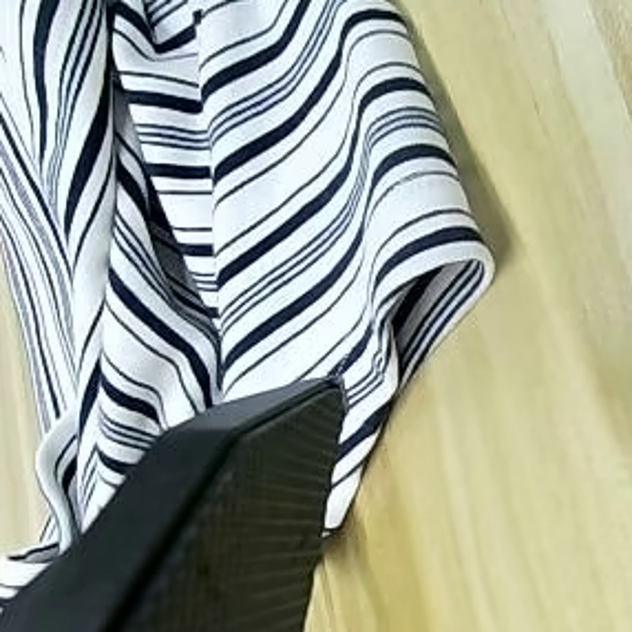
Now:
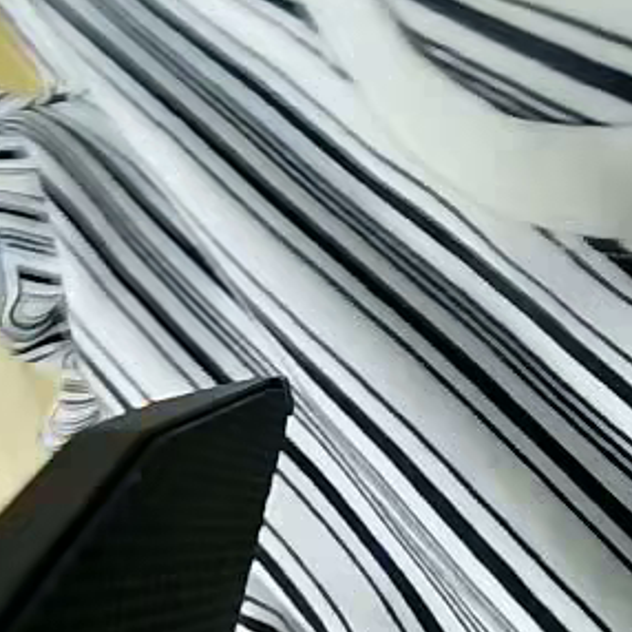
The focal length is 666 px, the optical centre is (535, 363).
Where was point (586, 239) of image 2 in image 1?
moved
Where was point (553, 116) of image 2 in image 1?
moved
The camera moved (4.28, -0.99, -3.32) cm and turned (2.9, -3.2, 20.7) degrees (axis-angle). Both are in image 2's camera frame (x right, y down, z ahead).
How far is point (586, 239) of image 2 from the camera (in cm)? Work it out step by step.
Same point in image 1: it moved, so can't triangulate
Estimated depth ~ 11.1 cm
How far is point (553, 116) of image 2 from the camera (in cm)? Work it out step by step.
Same point in image 1: it moved, so can't triangulate
Estimated depth ~ 10.7 cm
